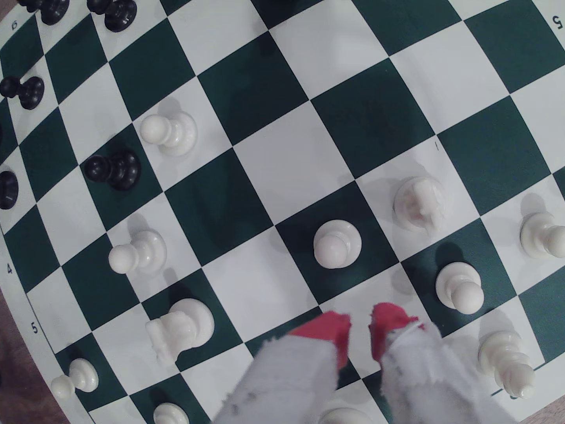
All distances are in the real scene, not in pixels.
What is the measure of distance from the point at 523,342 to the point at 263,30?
174mm

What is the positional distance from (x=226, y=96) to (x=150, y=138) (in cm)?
4.0

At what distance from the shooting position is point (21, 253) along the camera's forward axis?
23.0 centimetres

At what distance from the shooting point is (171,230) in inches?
8.19

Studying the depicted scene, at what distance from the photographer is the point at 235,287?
0.20m

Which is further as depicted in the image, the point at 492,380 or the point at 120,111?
the point at 120,111

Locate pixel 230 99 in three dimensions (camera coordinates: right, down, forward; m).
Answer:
(-0.023, -0.048, 0.201)

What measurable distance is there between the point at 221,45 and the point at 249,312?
117 mm

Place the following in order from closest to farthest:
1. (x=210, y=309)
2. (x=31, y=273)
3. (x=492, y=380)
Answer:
(x=492, y=380) < (x=210, y=309) < (x=31, y=273)

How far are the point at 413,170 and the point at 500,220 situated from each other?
41mm

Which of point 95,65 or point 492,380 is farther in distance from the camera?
point 95,65

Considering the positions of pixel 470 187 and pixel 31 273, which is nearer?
pixel 470 187

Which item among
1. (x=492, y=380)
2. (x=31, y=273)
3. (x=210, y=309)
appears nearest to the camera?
(x=492, y=380)

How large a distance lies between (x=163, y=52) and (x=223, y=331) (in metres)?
0.13

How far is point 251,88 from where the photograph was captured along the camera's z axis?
0.652 feet

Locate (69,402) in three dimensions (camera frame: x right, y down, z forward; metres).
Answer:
(-0.126, 0.107, 0.227)

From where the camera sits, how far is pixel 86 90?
0.22 m

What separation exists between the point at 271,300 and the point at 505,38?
0.15 m

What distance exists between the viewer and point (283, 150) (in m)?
0.20

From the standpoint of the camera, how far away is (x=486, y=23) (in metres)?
0.18

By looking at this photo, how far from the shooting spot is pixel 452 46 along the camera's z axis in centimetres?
18.0

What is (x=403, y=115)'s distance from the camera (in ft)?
0.61

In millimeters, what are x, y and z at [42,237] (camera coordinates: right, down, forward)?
(-129, 13, 225)
